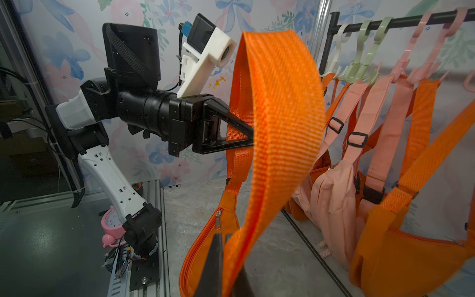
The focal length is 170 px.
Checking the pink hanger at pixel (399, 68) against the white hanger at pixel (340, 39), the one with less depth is the pink hanger.
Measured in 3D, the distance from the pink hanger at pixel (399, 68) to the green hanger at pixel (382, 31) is 8.2 centimetres.
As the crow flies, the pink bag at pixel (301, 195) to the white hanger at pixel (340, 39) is 40.4 centimetres.
